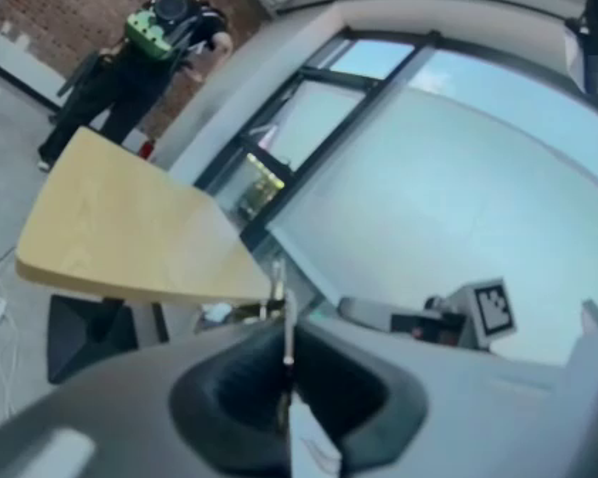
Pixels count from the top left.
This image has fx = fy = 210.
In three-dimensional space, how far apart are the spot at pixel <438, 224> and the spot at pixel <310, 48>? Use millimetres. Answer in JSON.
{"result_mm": 1694}
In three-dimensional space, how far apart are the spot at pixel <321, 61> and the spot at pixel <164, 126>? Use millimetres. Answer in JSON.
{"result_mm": 1923}
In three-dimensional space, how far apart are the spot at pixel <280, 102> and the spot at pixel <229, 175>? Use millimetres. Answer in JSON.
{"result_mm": 731}
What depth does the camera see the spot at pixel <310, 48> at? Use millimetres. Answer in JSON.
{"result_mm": 1373}
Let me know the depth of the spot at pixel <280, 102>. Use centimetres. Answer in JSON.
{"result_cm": 150.0}
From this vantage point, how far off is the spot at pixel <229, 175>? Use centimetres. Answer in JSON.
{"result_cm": 166.4}
